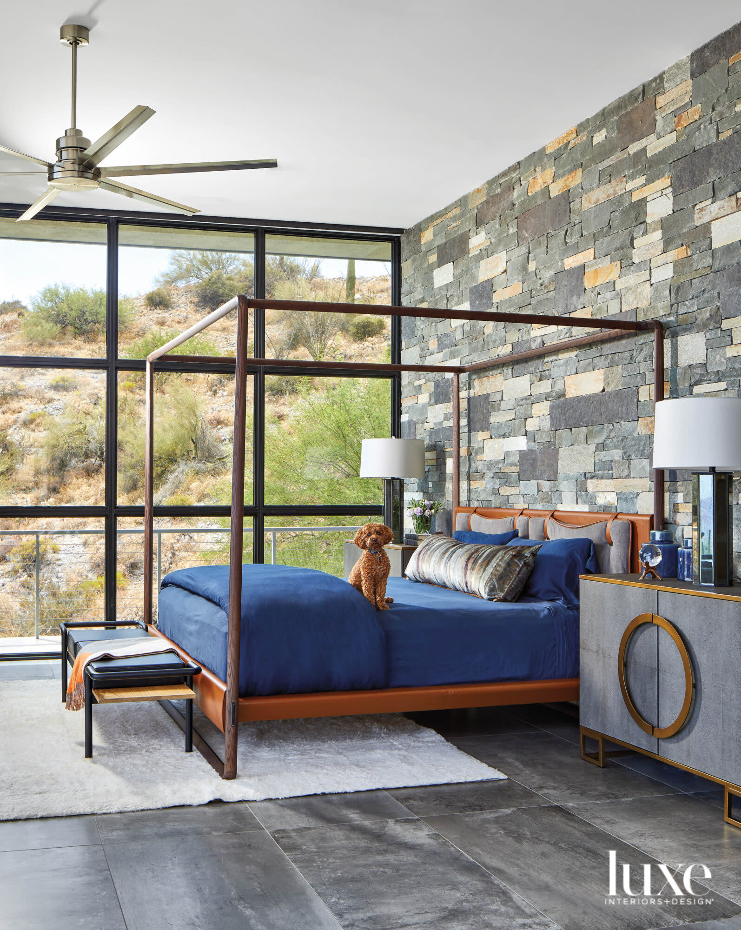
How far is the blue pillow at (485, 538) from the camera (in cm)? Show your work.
Endpoints: (453, 537), (518, 536)
Physical span ≈ 38.4 cm
Apparent span = √((518 - 453)² + (537 - 536)²) = 65 px
Focal length ≈ 920 px
Depth = focal length · physical span / apparent span = 920 · 38.4 / 65 = 543.5 cm
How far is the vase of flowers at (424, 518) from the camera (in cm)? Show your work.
Endpoints: (424, 498), (424, 534)
Physical span ≈ 25.7 cm
Apparent span = 534 - 498 = 36 px
Depth = focal length · physical span / apparent span = 920 · 25.7 / 36 = 656.8 cm
